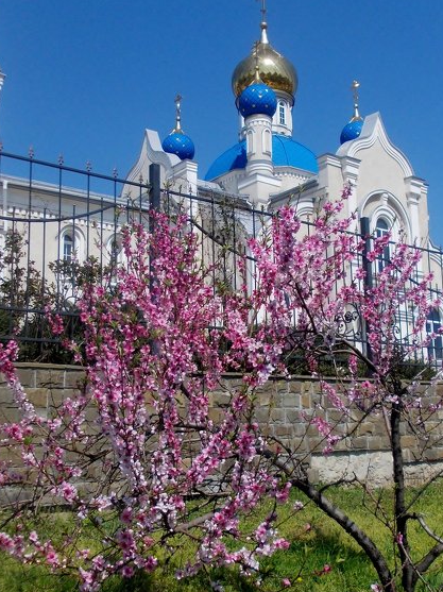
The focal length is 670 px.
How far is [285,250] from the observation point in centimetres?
353

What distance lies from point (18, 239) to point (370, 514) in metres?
3.82

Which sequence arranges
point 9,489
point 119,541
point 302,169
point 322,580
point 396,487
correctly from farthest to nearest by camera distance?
point 302,169, point 9,489, point 322,580, point 396,487, point 119,541

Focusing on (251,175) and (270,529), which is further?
(251,175)

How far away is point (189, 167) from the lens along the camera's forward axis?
19.6 meters

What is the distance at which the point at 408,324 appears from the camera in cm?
620

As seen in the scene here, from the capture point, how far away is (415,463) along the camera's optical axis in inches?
268

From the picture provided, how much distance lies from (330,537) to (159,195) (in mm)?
3086

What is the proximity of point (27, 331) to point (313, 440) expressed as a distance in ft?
8.79

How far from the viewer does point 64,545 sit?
282 centimetres

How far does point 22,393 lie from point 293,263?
5.01ft

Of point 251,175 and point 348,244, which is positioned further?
point 251,175

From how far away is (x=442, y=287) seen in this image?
22.7 ft

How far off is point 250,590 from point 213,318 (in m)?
1.52

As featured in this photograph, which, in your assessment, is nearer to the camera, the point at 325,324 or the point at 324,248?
the point at 325,324

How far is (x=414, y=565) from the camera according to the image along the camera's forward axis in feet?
9.30

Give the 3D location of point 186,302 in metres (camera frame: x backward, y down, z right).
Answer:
(-3.69, 0.04, -0.19)

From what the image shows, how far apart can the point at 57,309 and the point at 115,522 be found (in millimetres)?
1653

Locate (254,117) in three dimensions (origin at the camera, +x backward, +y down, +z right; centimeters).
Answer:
(-2509, -668, 124)

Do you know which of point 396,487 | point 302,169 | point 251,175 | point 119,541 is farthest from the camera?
point 302,169

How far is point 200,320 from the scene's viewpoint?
3762 millimetres

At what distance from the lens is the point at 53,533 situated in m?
3.76

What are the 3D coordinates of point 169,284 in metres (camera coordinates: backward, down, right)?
(-3.74, -0.06, -0.29)
